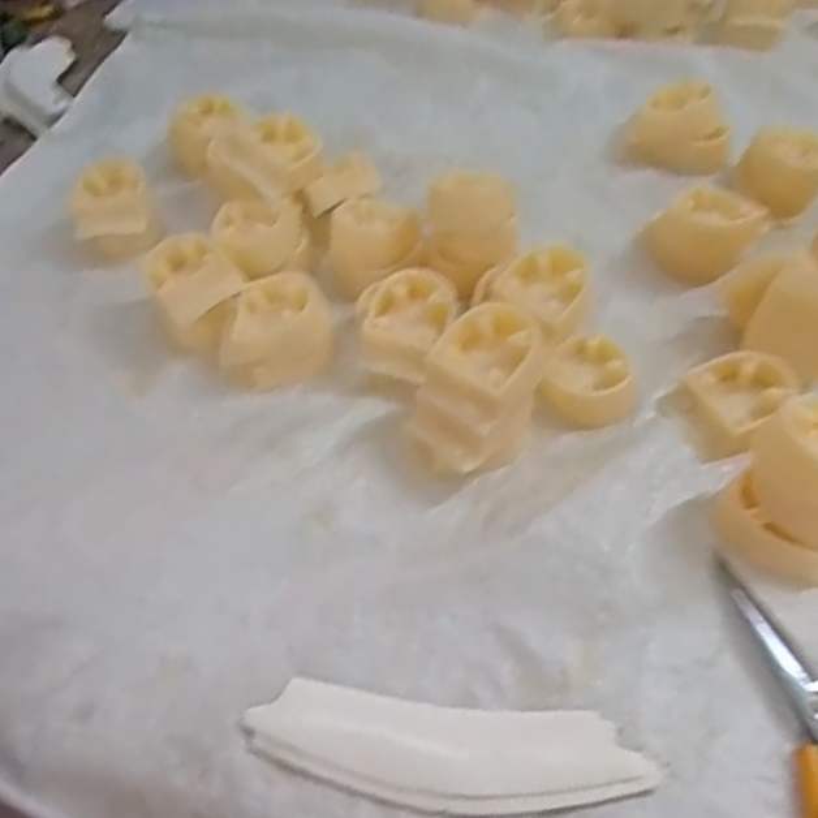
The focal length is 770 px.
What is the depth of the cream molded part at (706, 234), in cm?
47.8
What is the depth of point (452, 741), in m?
0.307
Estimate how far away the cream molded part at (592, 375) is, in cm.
41.9
